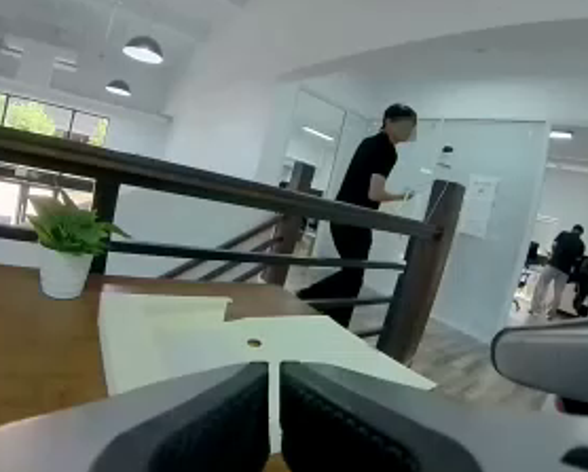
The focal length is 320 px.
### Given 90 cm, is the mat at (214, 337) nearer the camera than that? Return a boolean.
true

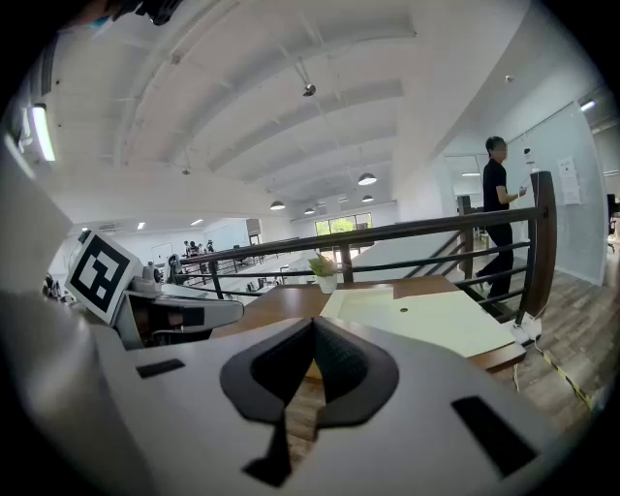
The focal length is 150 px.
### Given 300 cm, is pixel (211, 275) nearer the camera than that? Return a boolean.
true

